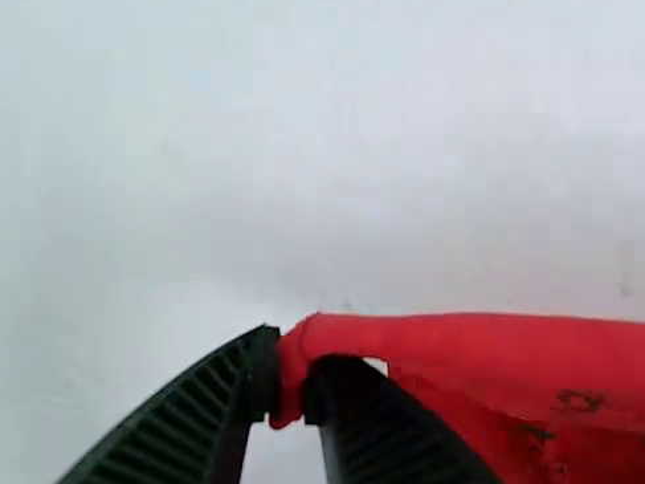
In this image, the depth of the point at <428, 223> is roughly 33 cm.
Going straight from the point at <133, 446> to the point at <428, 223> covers 26 cm.
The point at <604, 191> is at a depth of 31 cm.
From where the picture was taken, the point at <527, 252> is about 32 cm away.
